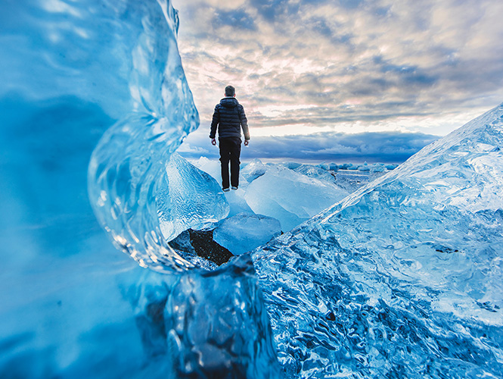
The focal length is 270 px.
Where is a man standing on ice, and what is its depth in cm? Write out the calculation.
Pixel: (229, 136)
Endpoints: (228, 189), (229, 86)
Size in pixels = sqrt((229 - 228)^2 + (189 - 86)^2) = 103 px
Real size: about 185.6 cm
Distance from the camera = focal length * real size / size in pixels = 270 * 185.6 / 103 = 486.5 cm
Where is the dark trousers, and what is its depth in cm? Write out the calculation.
Pixel: (230, 157)
Endpoints: (228, 187), (230, 137)
Size in pixels = sqrt((230 - 228)^2 + (187 - 137)^2) = 50 px
Real size: about 90.8 cm
Distance from the camera = focal length * real size / size in pixels = 270 * 90.8 / 50 = 490.3 cm
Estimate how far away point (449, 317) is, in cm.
139.5
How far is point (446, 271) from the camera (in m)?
1.469
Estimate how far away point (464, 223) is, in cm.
152.9
